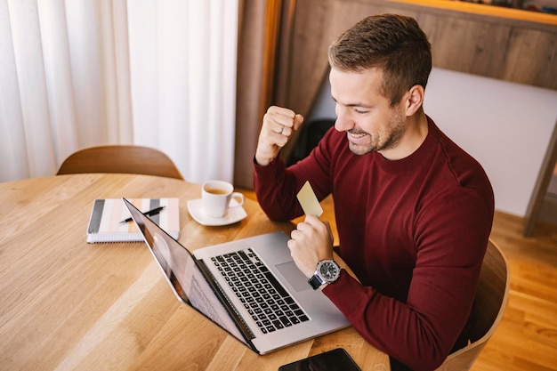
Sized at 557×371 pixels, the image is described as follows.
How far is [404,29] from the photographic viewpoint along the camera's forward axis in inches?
44.9

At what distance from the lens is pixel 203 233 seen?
126 centimetres

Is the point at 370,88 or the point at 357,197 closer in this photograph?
the point at 370,88

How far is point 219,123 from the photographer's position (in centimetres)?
273

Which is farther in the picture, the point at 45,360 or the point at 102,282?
the point at 102,282

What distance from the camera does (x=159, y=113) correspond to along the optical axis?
2506 mm

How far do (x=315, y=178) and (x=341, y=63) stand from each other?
42 cm

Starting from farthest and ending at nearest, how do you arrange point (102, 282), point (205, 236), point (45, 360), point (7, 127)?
point (7, 127) > point (205, 236) > point (102, 282) > point (45, 360)

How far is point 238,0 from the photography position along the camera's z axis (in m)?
2.47

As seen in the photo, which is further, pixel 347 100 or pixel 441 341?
pixel 347 100

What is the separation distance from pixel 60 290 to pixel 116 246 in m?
0.17

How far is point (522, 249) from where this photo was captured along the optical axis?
9.16 ft

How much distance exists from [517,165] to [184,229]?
2.40 metres

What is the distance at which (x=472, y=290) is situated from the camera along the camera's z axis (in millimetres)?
1008

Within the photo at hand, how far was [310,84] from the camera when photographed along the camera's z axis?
2.93 m

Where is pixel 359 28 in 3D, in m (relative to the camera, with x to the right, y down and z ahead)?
(0.19, -0.36, 1.15)

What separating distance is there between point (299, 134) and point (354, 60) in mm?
2148

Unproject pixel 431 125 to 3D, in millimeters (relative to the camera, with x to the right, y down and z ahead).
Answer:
(371, -145, 1223)

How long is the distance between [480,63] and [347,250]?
166 cm

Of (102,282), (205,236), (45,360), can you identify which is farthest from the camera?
(205,236)

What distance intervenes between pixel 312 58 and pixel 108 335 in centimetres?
224

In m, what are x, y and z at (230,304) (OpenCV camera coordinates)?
(-0.10, 0.24, 1.03)

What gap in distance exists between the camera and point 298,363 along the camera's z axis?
90cm
